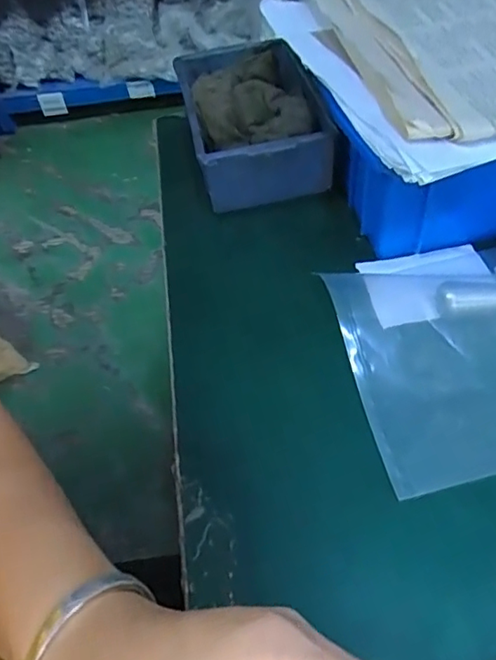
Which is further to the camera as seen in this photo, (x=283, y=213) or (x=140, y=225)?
(x=140, y=225)

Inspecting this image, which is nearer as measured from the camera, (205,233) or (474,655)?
(474,655)

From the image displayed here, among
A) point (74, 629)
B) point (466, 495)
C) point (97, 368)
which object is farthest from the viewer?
point (97, 368)

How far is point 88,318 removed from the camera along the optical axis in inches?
54.41

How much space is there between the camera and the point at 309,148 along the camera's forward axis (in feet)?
1.17

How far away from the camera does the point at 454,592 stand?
9.49 inches

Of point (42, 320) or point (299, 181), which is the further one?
point (42, 320)

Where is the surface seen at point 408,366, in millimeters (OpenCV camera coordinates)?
(84, 19, 291)

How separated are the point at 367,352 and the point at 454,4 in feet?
0.80

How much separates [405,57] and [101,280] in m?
1.27

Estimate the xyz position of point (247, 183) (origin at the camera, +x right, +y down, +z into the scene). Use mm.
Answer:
(0, -101, 374)

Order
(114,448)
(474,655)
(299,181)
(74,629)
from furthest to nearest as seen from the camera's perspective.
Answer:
(114,448), (299,181), (474,655), (74,629)

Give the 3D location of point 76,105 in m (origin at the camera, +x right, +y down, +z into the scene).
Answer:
(-0.668, -0.878, 2.120)

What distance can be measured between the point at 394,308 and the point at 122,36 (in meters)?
1.99

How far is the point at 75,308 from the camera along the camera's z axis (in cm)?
140.9

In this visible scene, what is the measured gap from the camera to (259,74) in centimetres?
42.0

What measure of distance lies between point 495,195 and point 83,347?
1.16 m

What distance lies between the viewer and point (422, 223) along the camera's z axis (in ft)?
1.07

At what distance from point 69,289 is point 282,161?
48.06 inches

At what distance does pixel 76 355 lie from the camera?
132.5 cm

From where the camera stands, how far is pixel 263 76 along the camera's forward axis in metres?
0.42

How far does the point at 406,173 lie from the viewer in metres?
0.27

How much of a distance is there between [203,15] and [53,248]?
2.909 ft
